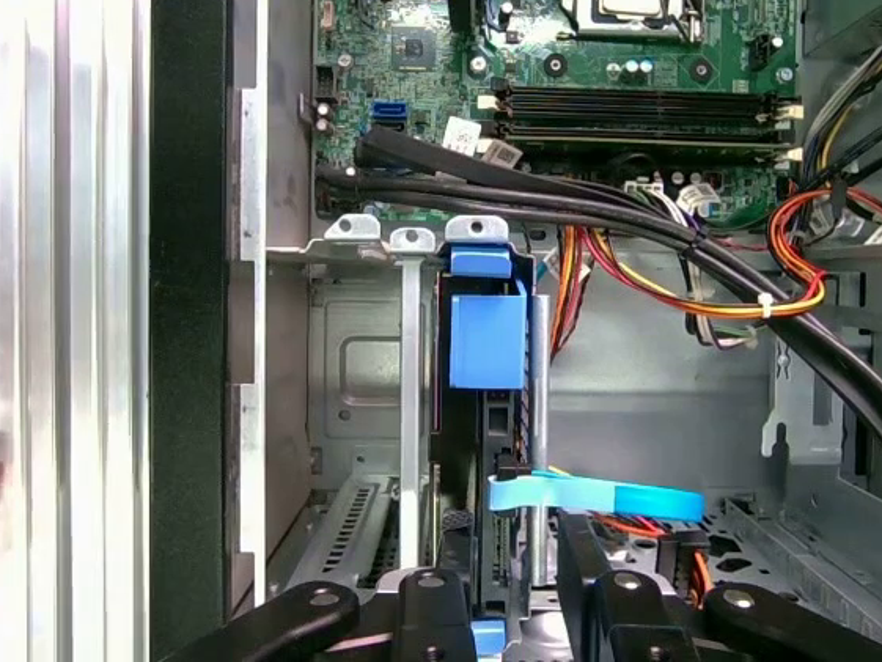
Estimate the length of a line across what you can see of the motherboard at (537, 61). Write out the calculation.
Physical size ~ 24.5 cm
Opposite edges: (316, 61), (796, 61)
Size in pixels = 796 - 316 = 480 px
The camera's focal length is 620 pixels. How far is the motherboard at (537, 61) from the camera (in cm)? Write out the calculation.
Distance from the camera = focal length * physical size / size in pixels = 620 * 24.5 / 480 = 31.6 cm
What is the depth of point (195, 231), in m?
0.15
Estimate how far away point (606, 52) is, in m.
0.31
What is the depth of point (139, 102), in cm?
32.4
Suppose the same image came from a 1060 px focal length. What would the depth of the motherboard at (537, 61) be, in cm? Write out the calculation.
Distance from the camera = focal length * physical size / size in pixels = 1060 * 24.5 / 480 = 54.1 cm
